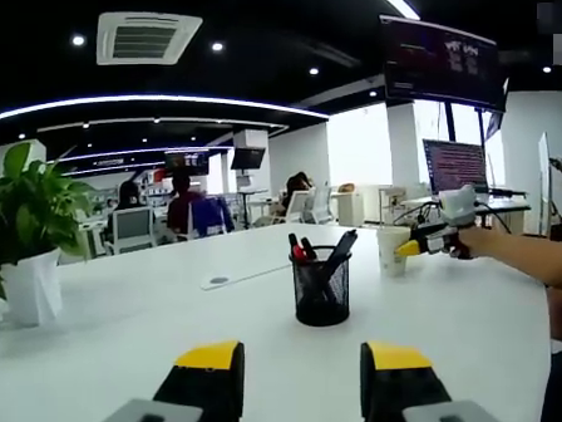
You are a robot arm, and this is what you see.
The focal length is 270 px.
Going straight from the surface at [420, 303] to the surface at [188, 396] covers 15.9 inches.
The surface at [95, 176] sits 202.5 inches from the camera.
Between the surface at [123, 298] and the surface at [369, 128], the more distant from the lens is the surface at [369, 128].
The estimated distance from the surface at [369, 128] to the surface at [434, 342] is 206.9 inches.
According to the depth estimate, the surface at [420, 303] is 14.4 inches from the camera.
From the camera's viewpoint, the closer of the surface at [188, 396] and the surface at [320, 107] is the surface at [188, 396].
